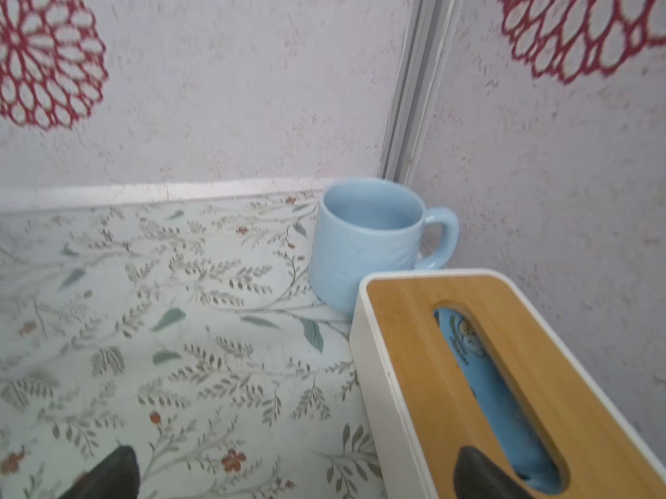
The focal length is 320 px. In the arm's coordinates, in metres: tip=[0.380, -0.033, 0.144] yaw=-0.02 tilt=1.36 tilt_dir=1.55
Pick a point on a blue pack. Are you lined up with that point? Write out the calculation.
Blue pack: at (490, 395)
Going straight down, the gripper lands: below the image
Gap right in the image: about 0.127 m
Gap up in the image: about 0.084 m
Image right, in the arm's axes = (cos(yaw), sin(yaw)) = (cos(-0.02), sin(-0.02)) = (1.000, -0.020)
Image up, in the arm's axes = (-sin(yaw), cos(yaw)) = (0.020, 1.000)
Move = gap right * image right + gap up * image up = 0.127 * (1.000, -0.020) + 0.084 * (0.020, 1.000) = (0.129, 0.081) m
New position = tip + move = (0.380, -0.033) + (0.129, 0.081) = (0.509, 0.048) m
Distance to move = sqrt(0.129^2 + 0.081^2) = 0.152 m
Lined up (within 0.02 m)? 0.152 >= 0.02, so no
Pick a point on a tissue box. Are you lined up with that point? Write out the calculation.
Tissue box: at (414, 350)
Going straight down, the gripper lands: below the image
Gap right in the image: about 0.073 m
Gap up in the image: about 0.095 m
Image right, in the arm's axes = (cos(yaw), sin(yaw)) = (cos(-0.02), sin(-0.02)) = (1.000, -0.020)
Image up, in the arm's axes = (-sin(yaw), cos(yaw)) = (0.020, 1.000)
Move = gap right * image right + gap up * image up = 0.073 * (1.000, -0.020) + 0.095 * (0.020, 1.000) = (0.075, 0.094) m
New position = tip + move = (0.380, -0.033) + (0.075, 0.094) = (0.455, 0.061) m
Distance to move = sqrt(0.075^2 + 0.094^2) = 0.120 m
Lined up (within 0.02 m)? 0.120 >= 0.02, so no
